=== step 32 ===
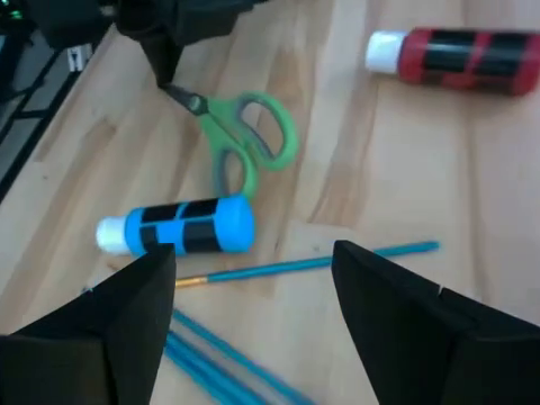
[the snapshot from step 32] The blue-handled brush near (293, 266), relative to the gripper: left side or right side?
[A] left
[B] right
[B]
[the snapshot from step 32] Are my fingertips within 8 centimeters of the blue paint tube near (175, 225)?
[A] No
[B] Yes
[A]
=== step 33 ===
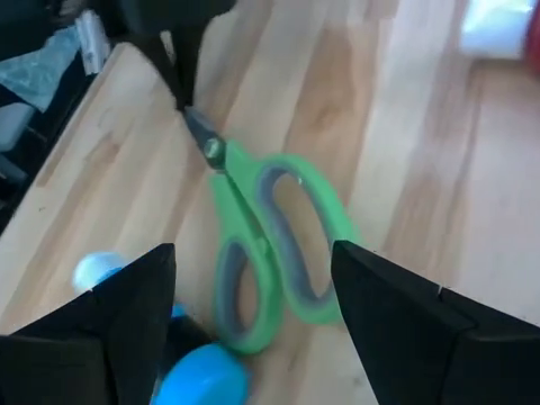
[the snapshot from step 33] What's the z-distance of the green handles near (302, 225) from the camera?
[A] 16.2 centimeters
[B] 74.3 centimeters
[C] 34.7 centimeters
[A]
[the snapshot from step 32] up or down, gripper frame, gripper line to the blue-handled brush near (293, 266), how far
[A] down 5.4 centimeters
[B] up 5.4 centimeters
[A]
